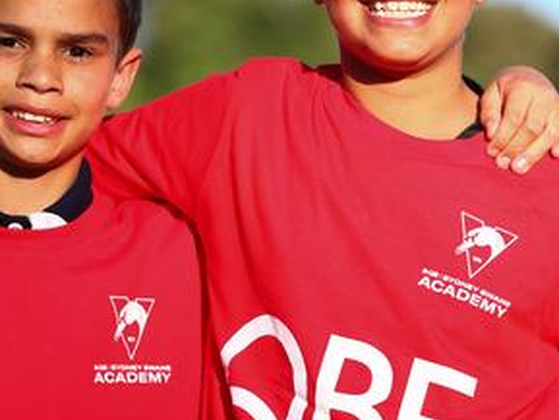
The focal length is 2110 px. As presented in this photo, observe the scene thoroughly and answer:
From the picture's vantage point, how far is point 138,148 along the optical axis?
161 inches

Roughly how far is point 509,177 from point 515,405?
407 millimetres

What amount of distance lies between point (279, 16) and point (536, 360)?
37.0 m

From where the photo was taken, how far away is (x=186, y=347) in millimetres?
3950

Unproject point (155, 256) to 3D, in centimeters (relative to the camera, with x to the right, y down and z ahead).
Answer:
(-23, 9, 399)

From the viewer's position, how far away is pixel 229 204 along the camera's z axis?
12.9ft

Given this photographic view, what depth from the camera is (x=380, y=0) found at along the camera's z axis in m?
3.85

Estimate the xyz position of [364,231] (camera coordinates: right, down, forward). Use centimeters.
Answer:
(15, 4, 378)

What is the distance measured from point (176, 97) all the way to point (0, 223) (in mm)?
457

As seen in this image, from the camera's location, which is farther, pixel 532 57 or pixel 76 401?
pixel 532 57

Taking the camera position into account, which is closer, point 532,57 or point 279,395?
point 279,395

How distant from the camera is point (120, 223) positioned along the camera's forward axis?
158 inches

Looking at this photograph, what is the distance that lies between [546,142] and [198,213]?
0.68 meters

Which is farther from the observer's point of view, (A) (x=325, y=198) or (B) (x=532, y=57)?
(B) (x=532, y=57)

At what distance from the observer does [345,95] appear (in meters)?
3.96

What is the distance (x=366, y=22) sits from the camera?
152 inches

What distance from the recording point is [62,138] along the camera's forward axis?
12.8 ft

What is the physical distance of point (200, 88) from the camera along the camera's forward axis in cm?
411

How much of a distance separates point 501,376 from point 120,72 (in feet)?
3.15

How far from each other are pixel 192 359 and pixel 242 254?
225 mm

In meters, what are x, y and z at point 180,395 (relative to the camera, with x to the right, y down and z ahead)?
(-0.18, 0.35, 3.92)
